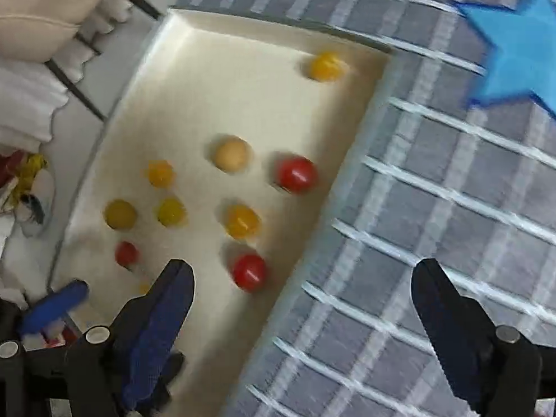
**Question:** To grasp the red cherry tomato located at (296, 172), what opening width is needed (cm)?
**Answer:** 2.3

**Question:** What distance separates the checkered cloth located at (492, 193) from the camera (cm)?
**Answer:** 17.8

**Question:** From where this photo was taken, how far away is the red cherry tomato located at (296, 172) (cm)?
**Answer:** 20.2

